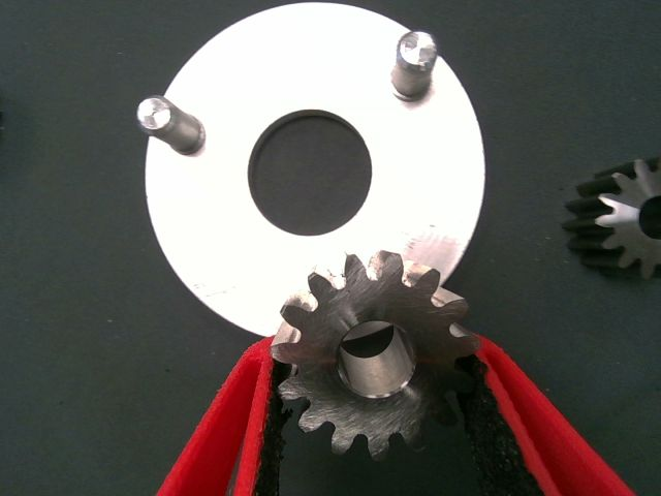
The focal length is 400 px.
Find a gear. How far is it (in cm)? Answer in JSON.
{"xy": [375, 395], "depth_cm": 7.9}
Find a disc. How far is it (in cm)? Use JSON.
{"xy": [290, 59], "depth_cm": 16.0}
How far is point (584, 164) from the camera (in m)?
0.157
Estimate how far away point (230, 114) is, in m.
0.162
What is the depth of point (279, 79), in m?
0.160
